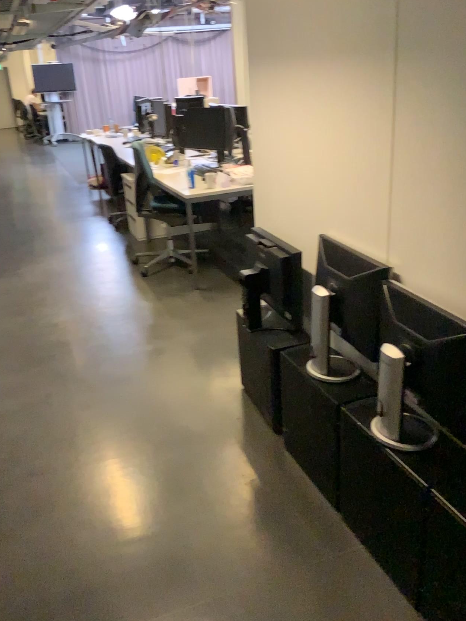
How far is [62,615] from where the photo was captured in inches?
72.9

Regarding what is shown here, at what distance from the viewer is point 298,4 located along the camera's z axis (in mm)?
2209

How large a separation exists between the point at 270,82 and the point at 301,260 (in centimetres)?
78

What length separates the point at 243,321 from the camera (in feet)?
8.79

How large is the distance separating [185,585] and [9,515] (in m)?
0.79

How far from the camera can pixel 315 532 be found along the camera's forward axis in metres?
2.11

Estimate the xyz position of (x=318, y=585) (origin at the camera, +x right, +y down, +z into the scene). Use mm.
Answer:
(271, 873, 1906)

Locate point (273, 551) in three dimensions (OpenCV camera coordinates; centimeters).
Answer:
(14, 83, 205)

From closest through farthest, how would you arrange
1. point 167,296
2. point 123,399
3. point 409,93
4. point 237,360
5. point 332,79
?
point 409,93
point 332,79
point 123,399
point 237,360
point 167,296

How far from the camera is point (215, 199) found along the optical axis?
4368mm

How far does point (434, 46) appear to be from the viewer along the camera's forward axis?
1.57 meters

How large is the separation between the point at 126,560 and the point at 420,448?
106 centimetres

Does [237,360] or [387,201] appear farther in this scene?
[237,360]

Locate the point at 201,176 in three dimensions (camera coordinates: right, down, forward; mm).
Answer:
(-247, -1047, 4603)

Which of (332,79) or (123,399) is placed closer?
(332,79)

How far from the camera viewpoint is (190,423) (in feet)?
9.24

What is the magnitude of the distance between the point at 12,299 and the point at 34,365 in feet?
4.16

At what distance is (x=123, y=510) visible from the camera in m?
2.28

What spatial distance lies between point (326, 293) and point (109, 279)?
9.88ft

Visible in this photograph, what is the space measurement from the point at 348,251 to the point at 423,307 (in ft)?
1.78

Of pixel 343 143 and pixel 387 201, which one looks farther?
pixel 343 143

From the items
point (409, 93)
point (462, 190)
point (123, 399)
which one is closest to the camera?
point (462, 190)

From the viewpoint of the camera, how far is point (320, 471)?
2325mm
